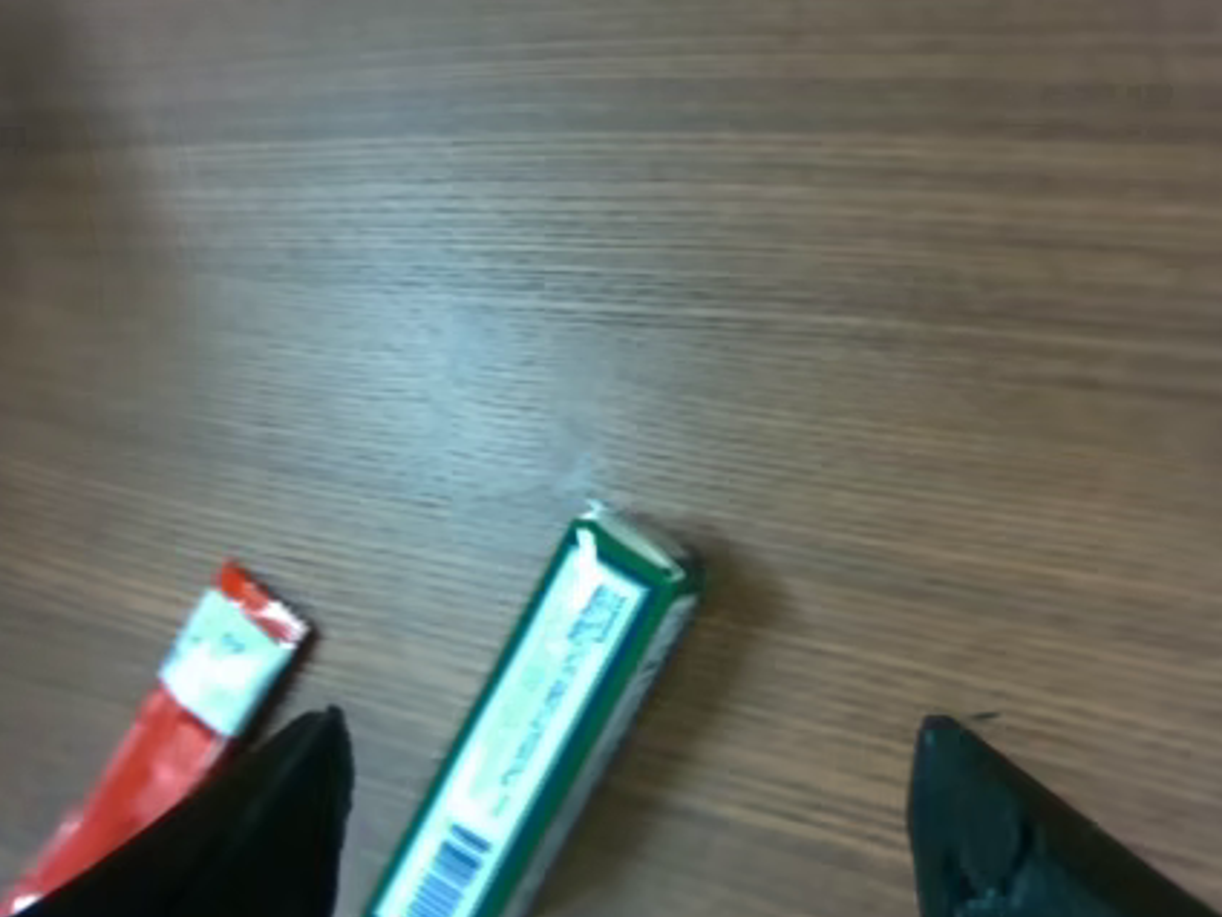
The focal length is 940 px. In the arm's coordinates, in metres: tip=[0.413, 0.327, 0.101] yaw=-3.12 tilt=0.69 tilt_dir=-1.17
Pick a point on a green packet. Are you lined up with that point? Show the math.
Green packet: pixel (609, 615)
Where the gripper would land, going straight down: (779, 680)
Error right in the picture ≈ -0.026 m
Error up in the picture ≈ 0.014 m
Picture right, in the arm's axes = (cos(yaw), sin(yaw)) = (cos(-3.12), sin(-3.12)) = (-1.000, -0.022)
Picture up, in the arm's axes = (-sin(yaw), cos(yaw)) = (0.022, -1.000)
Move = error right * picture right + error up * picture up = -0.026 * (-1.000, -0.022) + 0.014 * (0.022, -1.000) = (0.026, -0.013) m
New position = tip + move = (0.413, 0.327) + (0.026, -0.013) = (0.439, 0.314) m
Length of the move = sqrt(0.026^2 + (-0.013)^2) = 0.029 m
Lined up (within 0.02 m)? 0.029 >= 0.02, so no
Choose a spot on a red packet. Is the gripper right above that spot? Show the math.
Red packet: pixel (243, 635)
Where the gripper would land, going straight down: (779, 680)
Error right in the picture ≈ -0.133 m
Error up in the picture ≈ 0.008 m
Picture right, in the arm's axes = (cos(yaw), sin(yaw)) = (cos(-3.12), sin(-3.12)) = (-1.000, -0.022)
Picture up, in the arm's axes = (-sin(yaw), cos(yaw)) = (0.022, -1.000)
Move = error right * picture right + error up * picture up = -0.133 * (-1.000, -0.022) + 0.008 * (0.022, -1.000) = (0.133, -0.005) m
New position = tip + move = (0.413, 0.327) + (0.133, -0.005) = (0.546, 0.322) m
Length of the move = sqrt(0.133^2 + (-0.005)^2) = 0.133 m
Lined up (within 0.02 m)? 0.133 >= 0.02, so no
